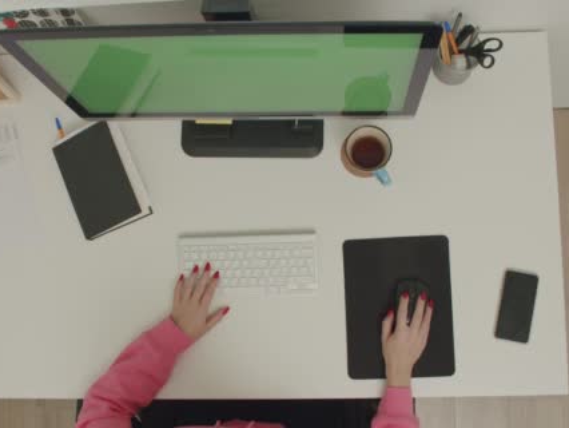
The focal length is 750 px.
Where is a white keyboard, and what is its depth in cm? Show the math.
Pixel: (255, 260)
Opposite edges: (179, 252), (317, 266)
Apparent size = √((317 - 179)² + (266 - 252)²) = 139 px
Real size ≈ 27.3 cm
Distance = focal length × real size / apparent size = 750 × 27.3 / 139 = 147.3 cm
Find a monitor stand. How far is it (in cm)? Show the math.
Pixel: (253, 138)
Opposite edges: (182, 138), (322, 138)
Apparent size = 322 - 182 = 140 px
Real size ≈ 28.2 cm
Distance = focal length × real size / apparent size = 750 × 28.2 / 140 = 151.1 cm
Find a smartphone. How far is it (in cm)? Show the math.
Pixel: (517, 306)
Opposite edges: (512, 340), (522, 273)
Apparent size = √((522 - 512)² + (340 - 273)²) = 68 px
Real size ≈ 12.9 cm
Distance = focal length × real size / apparent size = 750 × 12.9 / 68 = 142.3 cm
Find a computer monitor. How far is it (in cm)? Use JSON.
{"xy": [231, 70], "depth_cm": 124.3}
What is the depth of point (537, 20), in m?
1.469
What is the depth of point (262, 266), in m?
1.479
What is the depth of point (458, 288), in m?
1.451
